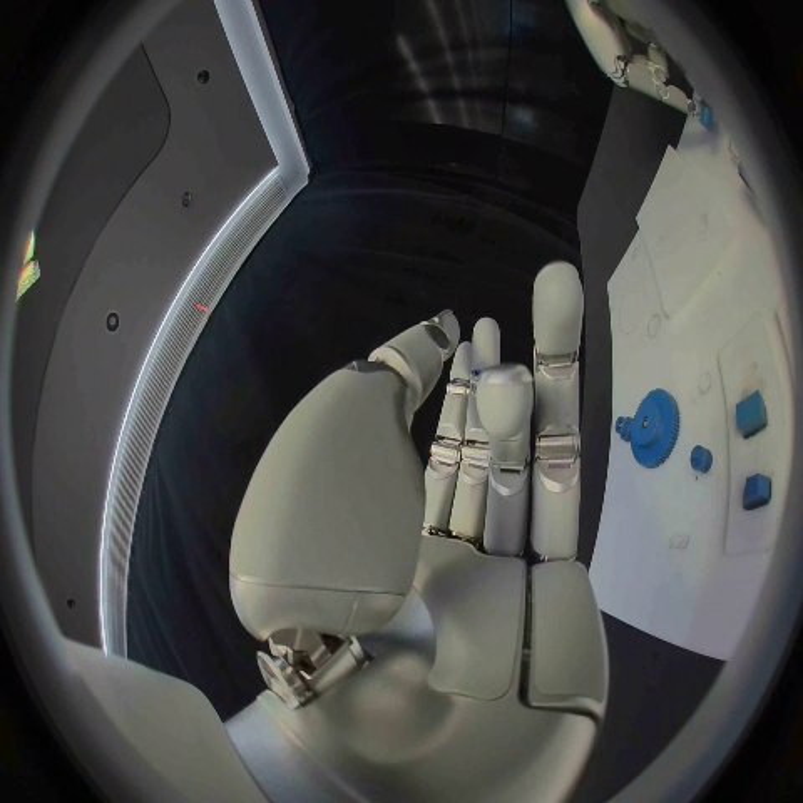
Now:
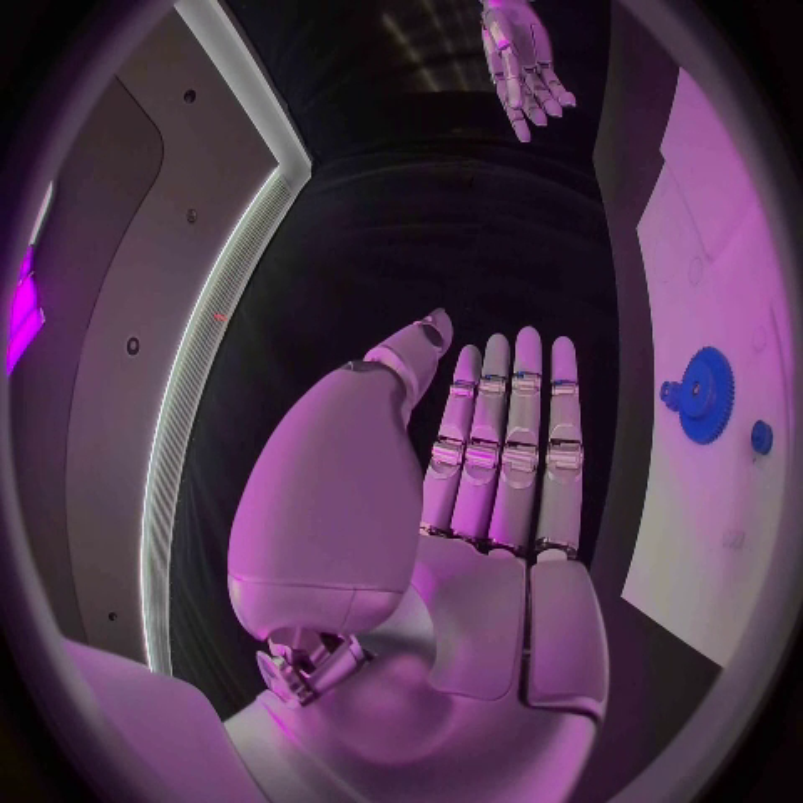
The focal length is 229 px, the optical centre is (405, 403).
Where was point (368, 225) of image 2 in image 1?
[360, 242]
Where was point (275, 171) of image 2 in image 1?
[273, 171]
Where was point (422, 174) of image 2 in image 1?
[416, 202]
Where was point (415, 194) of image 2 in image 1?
[408, 220]
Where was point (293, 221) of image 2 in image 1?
[285, 225]
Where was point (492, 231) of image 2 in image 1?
[477, 267]
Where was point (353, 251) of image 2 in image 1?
[343, 266]
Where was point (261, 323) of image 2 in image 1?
[244, 322]
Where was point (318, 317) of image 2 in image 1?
[303, 324]
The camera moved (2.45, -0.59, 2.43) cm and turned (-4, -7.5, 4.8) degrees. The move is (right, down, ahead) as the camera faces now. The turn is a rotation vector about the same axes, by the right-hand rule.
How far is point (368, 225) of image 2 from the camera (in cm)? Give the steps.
Match in image 1: (360, 242)
Lens distortion: too large to triangulate
Depth by eye ~ 81.6 cm
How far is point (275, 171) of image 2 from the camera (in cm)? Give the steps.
Match in image 1: (273, 171)
Lens distortion: too large to triangulate
Depth by eye ~ 106.4 cm
